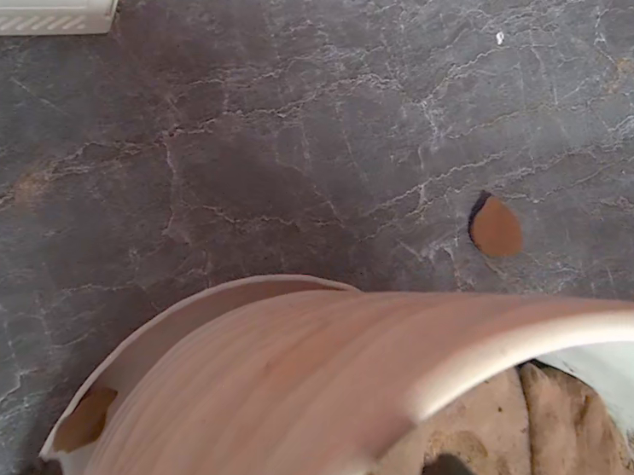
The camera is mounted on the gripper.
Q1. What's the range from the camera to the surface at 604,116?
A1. Looks like 37.9 centimetres.

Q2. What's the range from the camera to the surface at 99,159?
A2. Looks like 24.4 centimetres.

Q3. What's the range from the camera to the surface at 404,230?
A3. Looks like 31.2 centimetres.

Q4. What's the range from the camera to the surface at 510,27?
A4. Looks like 35.1 centimetres.

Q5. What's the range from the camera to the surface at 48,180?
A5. Looks like 23.5 centimetres.

